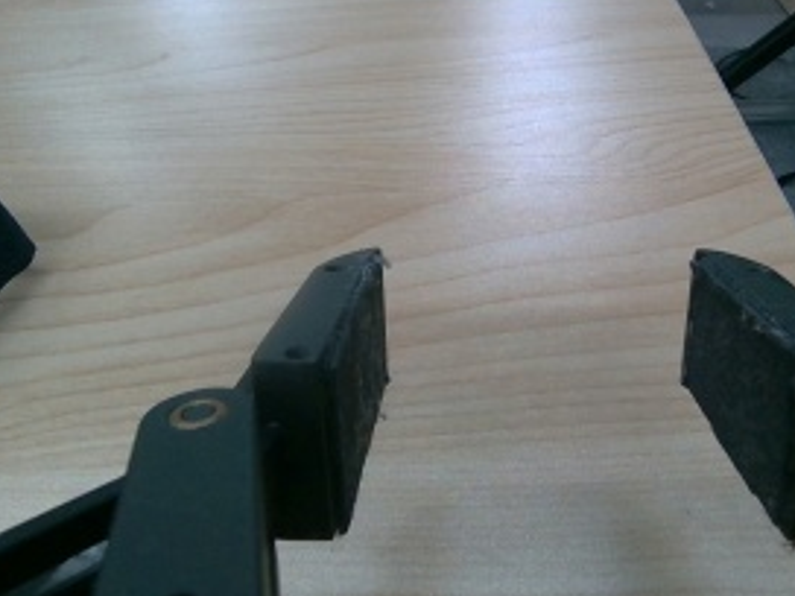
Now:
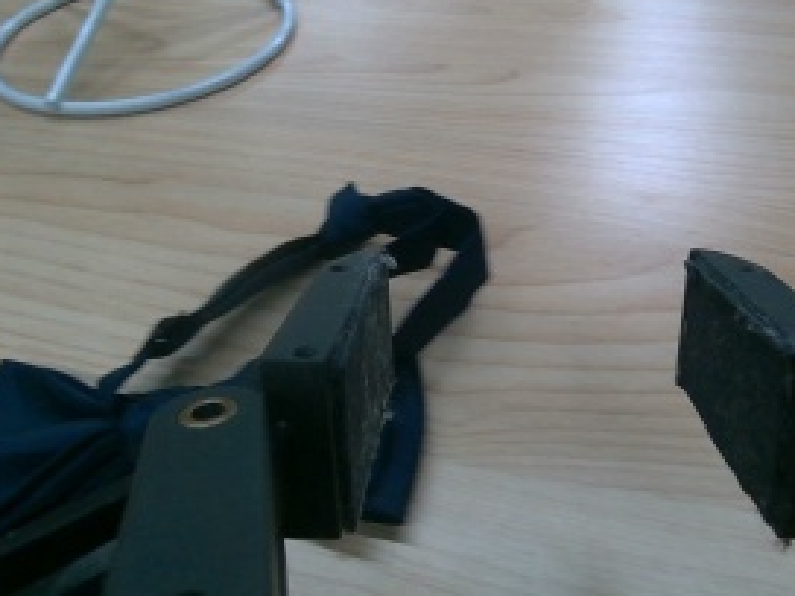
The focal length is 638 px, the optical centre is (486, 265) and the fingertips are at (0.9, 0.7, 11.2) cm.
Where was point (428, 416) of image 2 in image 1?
out of view
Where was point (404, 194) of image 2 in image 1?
out of view
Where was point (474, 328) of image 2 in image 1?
[19, 321]
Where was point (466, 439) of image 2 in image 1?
out of view
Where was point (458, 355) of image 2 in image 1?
out of view
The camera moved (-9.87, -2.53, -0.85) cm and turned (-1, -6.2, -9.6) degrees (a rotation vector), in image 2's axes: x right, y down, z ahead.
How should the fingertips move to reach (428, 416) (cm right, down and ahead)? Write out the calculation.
Same point in image 1: out of view, so can't triangulate
Estimated depth ≈ 16.3 cm
Right of the camera = (x - centre x) · depth / focal length = (428 - 486) · 16.3 / 638 = -1.5 cm
Down from the camera = (y - centre y) · depth / focal length = (416 - 265) · 16.3 / 638 = 3.9 cm
Offset = (right, down, depth) - fingertips = (-1.5, 3.9, 16.3) - (0.9, 0.7, 11.2) = (-2.4, 3.2, 5.1) cm
Between the fingers? no
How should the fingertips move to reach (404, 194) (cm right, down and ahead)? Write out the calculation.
Same point in image 1: out of view, so can't triangulate
Estimated depth ≈ 20.1 cm
Right of the camera = (x - centre x) · depth / focal length = (404 - 486) · 20.1 / 638 = -2.6 cm
Down from the camera = (y - centre y) · depth / focal length = (194 - 265) · 20.1 / 638 = -2.2 cm
Offset = (right, down, depth) - fingertips = (-2.6, -2.2, 20.1) - (0.9, 0.7, 11.2) = (-3.5, -2.9, 8.9) cm
Between the fingers? no
